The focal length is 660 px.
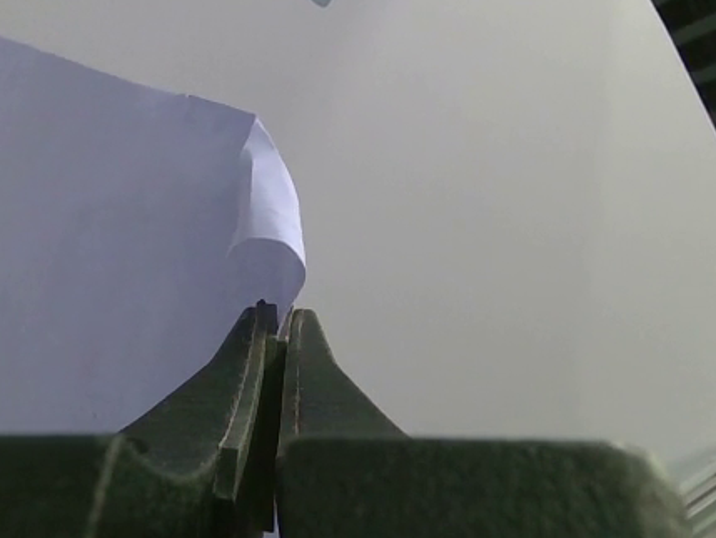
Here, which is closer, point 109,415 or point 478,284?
point 109,415

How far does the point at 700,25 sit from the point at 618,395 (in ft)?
2.239

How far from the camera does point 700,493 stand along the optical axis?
69.2 centimetres

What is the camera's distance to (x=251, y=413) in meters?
0.087

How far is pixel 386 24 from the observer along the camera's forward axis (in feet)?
2.342

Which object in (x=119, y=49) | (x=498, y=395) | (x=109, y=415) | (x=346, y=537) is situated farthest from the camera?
(x=498, y=395)

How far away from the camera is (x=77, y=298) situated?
196 millimetres

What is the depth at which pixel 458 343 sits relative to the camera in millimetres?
731

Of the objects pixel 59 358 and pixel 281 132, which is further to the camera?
pixel 281 132

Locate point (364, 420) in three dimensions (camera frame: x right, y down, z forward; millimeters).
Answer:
(1, 19, 84)

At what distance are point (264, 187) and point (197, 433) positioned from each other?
94mm

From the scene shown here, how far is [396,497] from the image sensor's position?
0.033 m

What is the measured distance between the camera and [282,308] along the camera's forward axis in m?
0.145

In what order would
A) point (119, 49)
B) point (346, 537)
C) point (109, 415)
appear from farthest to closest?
point (119, 49) → point (109, 415) → point (346, 537)

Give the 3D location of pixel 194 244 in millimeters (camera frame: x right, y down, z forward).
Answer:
(-45, -7, 175)

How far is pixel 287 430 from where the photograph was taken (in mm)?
82

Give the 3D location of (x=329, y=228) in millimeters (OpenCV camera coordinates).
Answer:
(-31, -44, 702)

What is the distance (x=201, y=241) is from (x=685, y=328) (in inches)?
29.39

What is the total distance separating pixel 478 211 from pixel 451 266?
2.69 inches

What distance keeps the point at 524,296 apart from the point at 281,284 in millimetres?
630

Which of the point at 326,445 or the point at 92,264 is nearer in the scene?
the point at 326,445

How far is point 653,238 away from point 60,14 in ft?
2.307

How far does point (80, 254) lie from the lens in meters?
0.197
